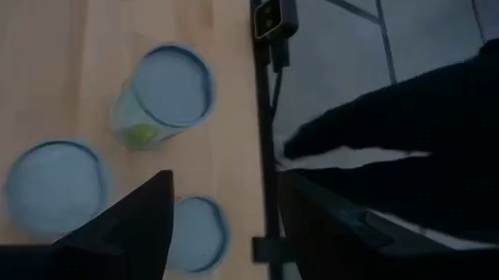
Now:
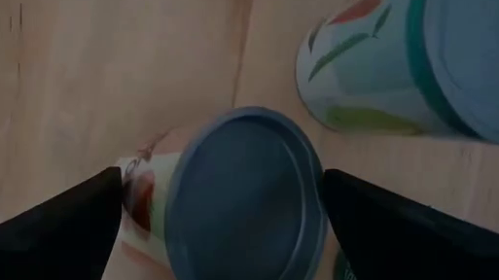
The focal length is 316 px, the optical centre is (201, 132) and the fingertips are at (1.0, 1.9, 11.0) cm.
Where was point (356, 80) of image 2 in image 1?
[128, 113]
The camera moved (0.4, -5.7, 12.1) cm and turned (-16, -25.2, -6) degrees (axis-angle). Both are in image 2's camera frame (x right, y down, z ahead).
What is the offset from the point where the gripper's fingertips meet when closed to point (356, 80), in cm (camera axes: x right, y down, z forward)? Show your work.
In image 1: (128, 113)
Lens distortion: small
Without the rotation = (128, 113) rotated by (16, 25.2, 6) degrees = (277, 19)
Shift in x = 277 - 356 = -79 px
Pixels from centre = 277 - 201 = 76 px
Depth = (focal length * move right - pixels from centre * move ahead) / shift = (316 * 0.4 - 76 * 12.1) / (-79) = (126.4 - 919.6) / (-79) = -793.2 / (-79) = 10.0 cm
Right of the camera = (x - centre x) * depth / focal length = (356 - 201) * 10.0 / 316 = 4.9 cm
Down from the camera = (y - centre y) * depth / focal length = (80 - 132) * 10.0 / 316 = -1.6 cm
Offset = (right, down, depth) - fingertips = (4.9, -1.6, 10.0) - (1.0, 1.9, 11.0) = (3.9, -3.5, -1.0) cm
Between the fingers? no
